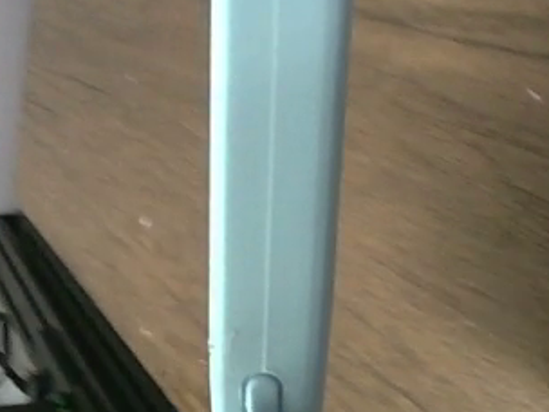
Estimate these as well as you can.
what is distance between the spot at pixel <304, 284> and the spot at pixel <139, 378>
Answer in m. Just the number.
0.317

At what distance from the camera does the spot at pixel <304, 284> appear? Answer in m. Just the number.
0.063

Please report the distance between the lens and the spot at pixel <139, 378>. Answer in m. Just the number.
0.360

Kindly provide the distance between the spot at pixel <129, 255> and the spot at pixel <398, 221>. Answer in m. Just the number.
0.203

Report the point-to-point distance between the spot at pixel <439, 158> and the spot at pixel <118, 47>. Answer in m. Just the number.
0.252

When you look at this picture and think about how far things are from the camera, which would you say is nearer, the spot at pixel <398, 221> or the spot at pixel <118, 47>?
spot at pixel <398, 221>

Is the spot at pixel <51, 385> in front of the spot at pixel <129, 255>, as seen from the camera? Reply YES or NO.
NO

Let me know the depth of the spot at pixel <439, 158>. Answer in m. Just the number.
0.192

